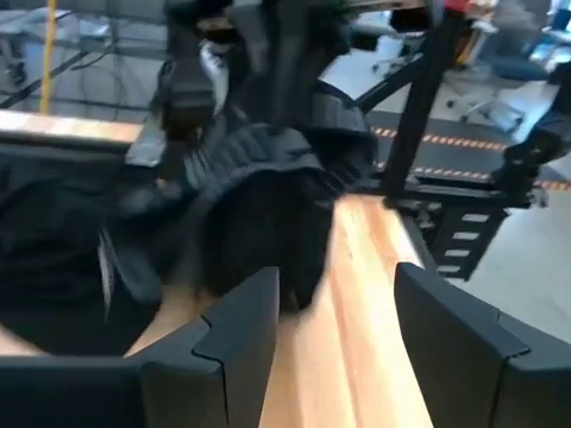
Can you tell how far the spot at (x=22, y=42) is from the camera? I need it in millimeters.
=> 1967 millimeters
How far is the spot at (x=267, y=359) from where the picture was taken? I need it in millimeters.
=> 92 millimeters
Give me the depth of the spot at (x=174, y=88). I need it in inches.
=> 21.1 inches
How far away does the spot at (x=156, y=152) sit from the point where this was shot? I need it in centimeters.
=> 63.3 centimeters
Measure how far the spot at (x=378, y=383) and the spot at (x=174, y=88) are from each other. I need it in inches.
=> 17.8 inches
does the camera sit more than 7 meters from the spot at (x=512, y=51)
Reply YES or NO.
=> NO
